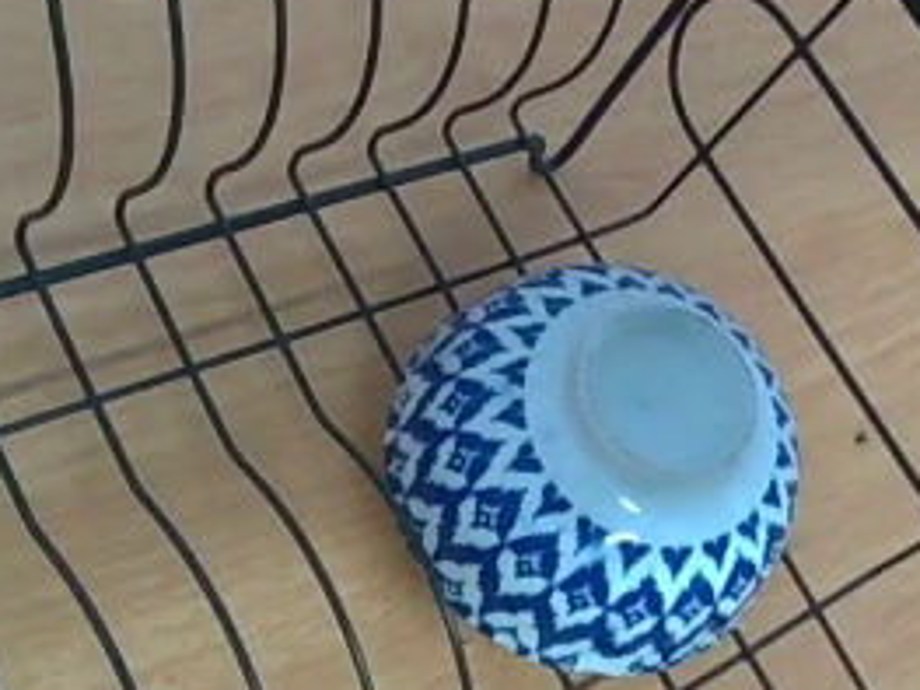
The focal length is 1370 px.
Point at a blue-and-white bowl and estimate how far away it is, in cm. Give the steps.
Location: (589, 439)
Edges: (500, 293), (703, 645)
Size in the image = sqrt((703 - 500)**2 + (645 - 293)**2) = 406 px
Physical size ~ 10.5 cm
Depth = focal length * physical size / size in the image = 1370 * 10.5 / 406 = 35.4 cm
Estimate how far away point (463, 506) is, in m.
0.34
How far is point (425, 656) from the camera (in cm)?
36.7
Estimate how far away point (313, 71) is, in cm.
44.0
